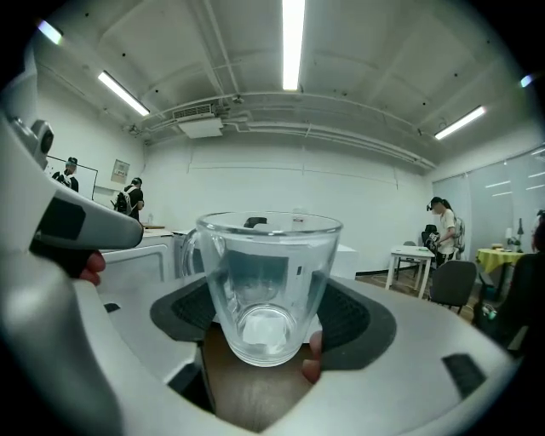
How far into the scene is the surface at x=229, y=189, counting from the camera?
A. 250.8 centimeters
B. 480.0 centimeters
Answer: A. 250.8 centimeters
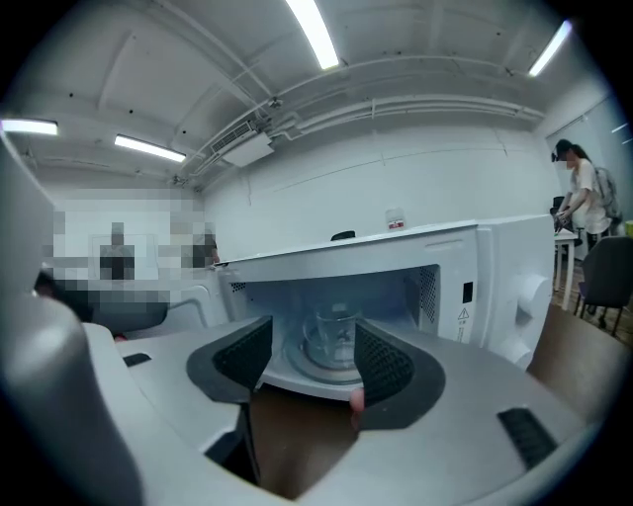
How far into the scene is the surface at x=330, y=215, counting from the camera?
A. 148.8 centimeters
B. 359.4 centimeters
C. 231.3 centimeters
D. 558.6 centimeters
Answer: C. 231.3 centimeters
